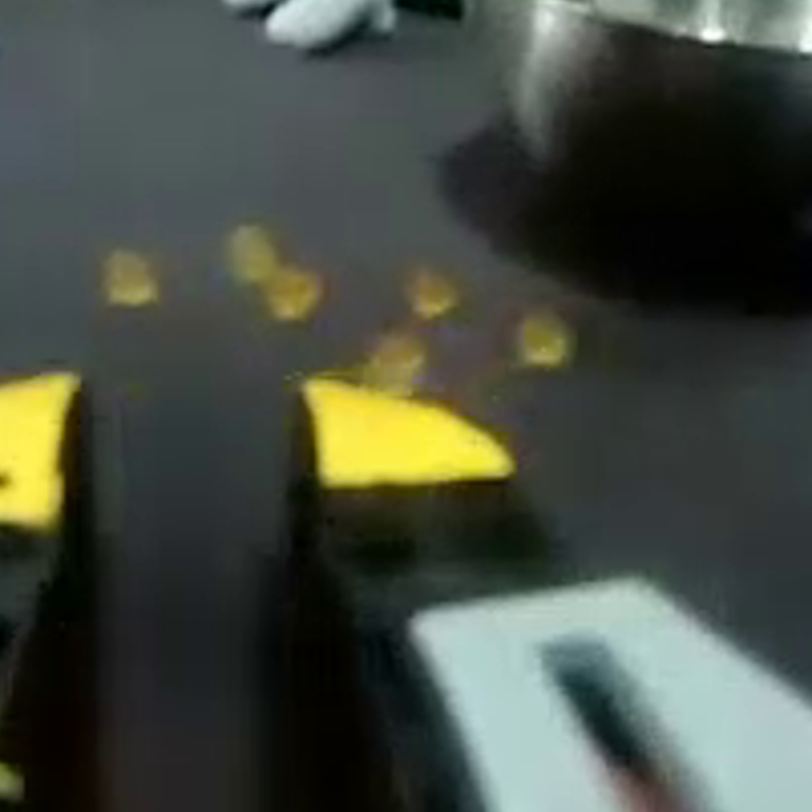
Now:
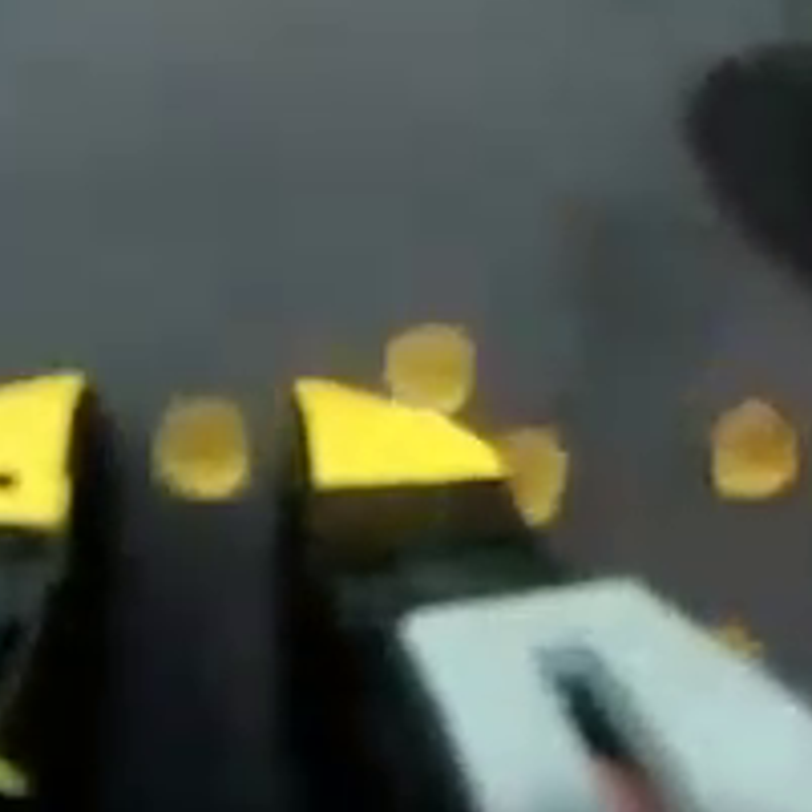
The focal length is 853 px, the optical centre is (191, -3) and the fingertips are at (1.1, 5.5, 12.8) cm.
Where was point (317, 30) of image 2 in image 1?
[185, 119]
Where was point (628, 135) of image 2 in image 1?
[406, 191]
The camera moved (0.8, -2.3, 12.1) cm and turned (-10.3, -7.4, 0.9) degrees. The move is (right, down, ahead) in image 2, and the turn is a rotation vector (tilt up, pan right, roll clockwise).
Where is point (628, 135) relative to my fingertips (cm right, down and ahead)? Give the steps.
Match in image 1: (406, 191)
Lens distortion: too large to triangulate
Depth by eye ≈ 20.8 cm
Right of the camera ≈ 11.9 cm
Down from the camera ≈ 3.7 cm
Offset = (right, down, depth) - fingertips = (11.9, 3.7, 20.8) - (1.1, 5.5, 12.8) = (10.8, -1.8, 8.0) cm
Would the fingertips close on that exact spot? no
